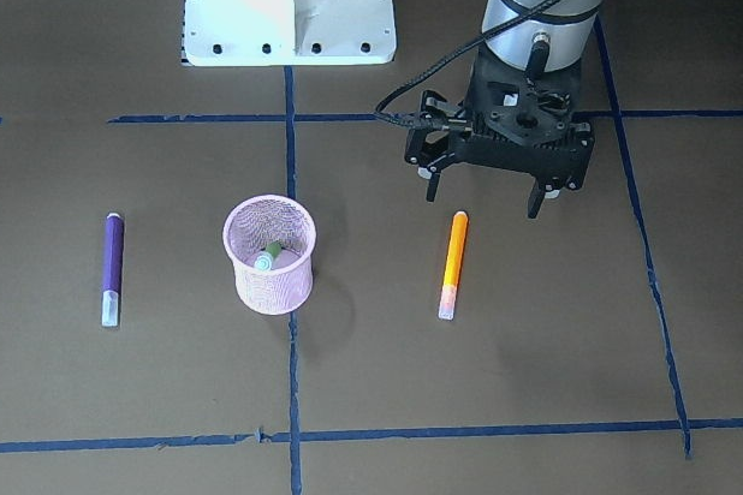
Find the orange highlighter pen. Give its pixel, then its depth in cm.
(458, 234), 93.1 cm
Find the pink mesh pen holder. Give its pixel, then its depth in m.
(271, 238), 0.901 m
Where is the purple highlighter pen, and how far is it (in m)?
(113, 264), 0.894 m
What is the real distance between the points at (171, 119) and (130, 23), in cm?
16.5
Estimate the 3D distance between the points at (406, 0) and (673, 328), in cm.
53.9
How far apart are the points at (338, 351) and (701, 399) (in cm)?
38.6
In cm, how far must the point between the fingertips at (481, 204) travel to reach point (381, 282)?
19.2
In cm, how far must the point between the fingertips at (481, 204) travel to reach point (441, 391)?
21.1
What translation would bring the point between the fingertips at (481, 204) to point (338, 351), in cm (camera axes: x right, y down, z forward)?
-13.1, 13.4, 13.0
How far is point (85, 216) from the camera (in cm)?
92.4
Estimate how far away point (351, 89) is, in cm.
101.8
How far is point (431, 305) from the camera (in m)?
0.898
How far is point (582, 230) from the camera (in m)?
0.956
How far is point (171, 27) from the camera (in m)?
1.048
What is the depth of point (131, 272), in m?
0.899
